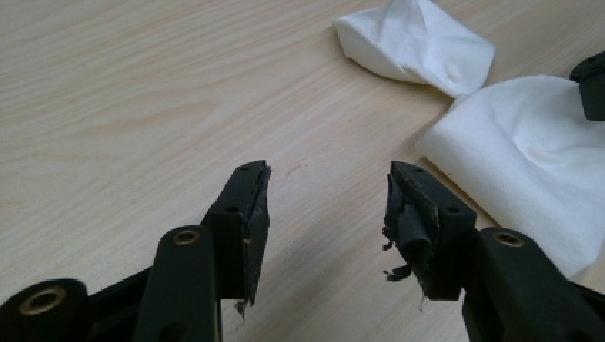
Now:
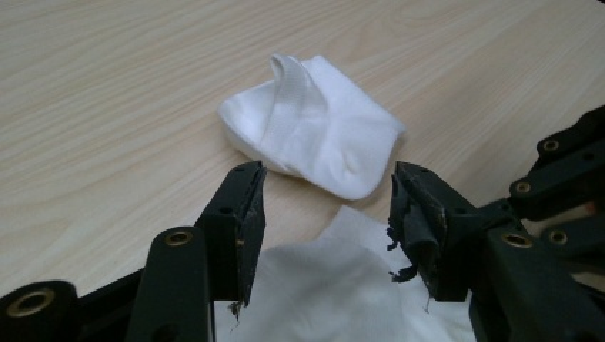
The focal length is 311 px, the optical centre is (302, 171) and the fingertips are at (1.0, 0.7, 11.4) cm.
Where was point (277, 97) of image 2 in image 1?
[388, 12]
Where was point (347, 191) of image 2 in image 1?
[454, 91]
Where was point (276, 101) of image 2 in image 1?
[386, 17]
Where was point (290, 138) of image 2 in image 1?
[403, 44]
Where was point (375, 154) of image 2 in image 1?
[476, 63]
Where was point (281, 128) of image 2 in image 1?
[394, 38]
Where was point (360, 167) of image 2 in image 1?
[461, 75]
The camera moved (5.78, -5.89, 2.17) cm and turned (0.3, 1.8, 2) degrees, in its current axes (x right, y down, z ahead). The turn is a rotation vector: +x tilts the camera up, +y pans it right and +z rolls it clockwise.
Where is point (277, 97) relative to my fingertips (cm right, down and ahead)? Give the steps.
In image 1: (388, 12)
Lens distortion: small
Corrected for the turn = (388, 12) rotated by (-0.3, -1.8, -2) degrees = (372, 13)
Parallax in x = 372 - 277 = 95 px
Pixels from centre = 372 - 302 = 70 px
Depth = (focal length * move right - pixels from centre * move ahead) / parallax = (311 * 5.78 - 70 * 2.17) / 95 = (1797.58 - 151.9) / 95 = 1645.68 / 95 = 17.3 cm
Right of the camera = (x - centre x) * depth / focal length = (277 - 302) * 17.3 / 311 = -1.4 cm
Down from the camera = (y - centre y) * depth / focal length = (97 - 171) * 17.3 / 311 = -4.1 cm
From the fingertips = (right, down, depth) - fingertips = (-1.4, -4.1, 17.3) - (1.0, 0.7, 11.4) = (-2.4, -4.8, 5.9) cm
Between the fingers? no
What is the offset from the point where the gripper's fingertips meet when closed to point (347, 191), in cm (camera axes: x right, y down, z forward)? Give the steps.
In image 1: (454, 91)
Lens distortion: small
Corrected for the turn = (454, 91) rotated by (-0.3, -1.8, -2) degrees = (439, 89)
Parallax in y = 89 - 191 = -102 px
Pixels from centre = 89 - 171 = -82 px
Depth = (focal length * move down - pixels from centre * move ahead) / parallax = (311 * (-5.89) - (-82) * 2.17) / (-102) = (-1831.79 - (-177.94)) / (-102) = -1653.85 / (-102) = 16.2 cm
Right of the camera = (x - centre x) * depth / focal length = (347 - 302) * 16.2 / 311 = 2.3 cm
Down from the camera = (y - centre y) * depth / focal length = (191 - 171) * 16.2 / 311 = 1.0 cm
From the fingertips = (right, down, depth) - fingertips = (2.3, 1.0, 16.2) - (1.0, 0.7, 11.4) = (1.3, 0.3, 4.8) cm
Between the fingers? no
